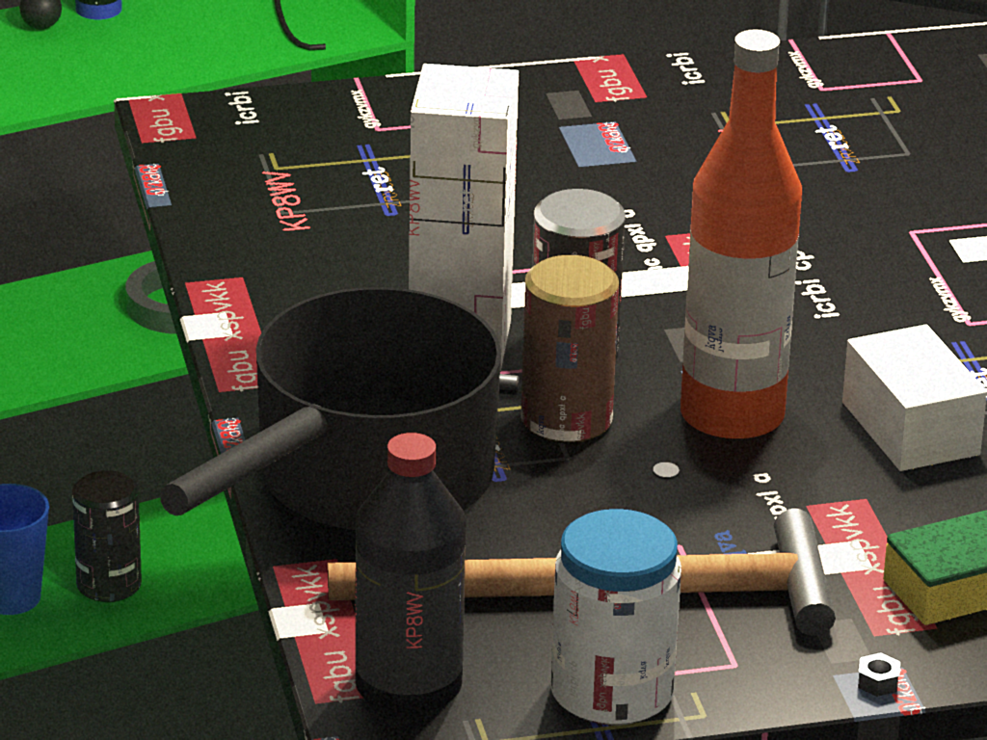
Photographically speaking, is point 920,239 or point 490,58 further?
point 490,58

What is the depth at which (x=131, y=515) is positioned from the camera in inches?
150.41

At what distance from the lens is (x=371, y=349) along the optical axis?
2.742 metres

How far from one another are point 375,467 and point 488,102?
289mm

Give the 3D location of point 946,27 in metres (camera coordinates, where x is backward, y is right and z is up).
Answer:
(-3.287, 0.389, 0.295)

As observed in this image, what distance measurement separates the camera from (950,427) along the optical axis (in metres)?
2.702

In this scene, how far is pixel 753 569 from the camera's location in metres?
2.564

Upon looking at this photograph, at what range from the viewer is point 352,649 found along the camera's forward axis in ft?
8.250

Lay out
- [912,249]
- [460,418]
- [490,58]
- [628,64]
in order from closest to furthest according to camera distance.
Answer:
[460,418] → [912,249] → [628,64] → [490,58]

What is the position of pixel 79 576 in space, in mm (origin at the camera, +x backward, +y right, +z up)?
(-3862, -418, -209)

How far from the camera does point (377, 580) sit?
241.0 centimetres

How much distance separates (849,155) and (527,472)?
0.537 meters

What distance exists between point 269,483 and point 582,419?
9.01 inches

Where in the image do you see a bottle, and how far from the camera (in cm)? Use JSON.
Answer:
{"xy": [742, 260], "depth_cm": 265.8}

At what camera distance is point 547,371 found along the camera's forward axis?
2694 millimetres

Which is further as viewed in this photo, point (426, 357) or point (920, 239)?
point (920, 239)

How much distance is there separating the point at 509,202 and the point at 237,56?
2.837ft

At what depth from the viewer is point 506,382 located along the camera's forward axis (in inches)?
109.36

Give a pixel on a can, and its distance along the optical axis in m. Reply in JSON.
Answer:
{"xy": [569, 349], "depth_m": 2.680}
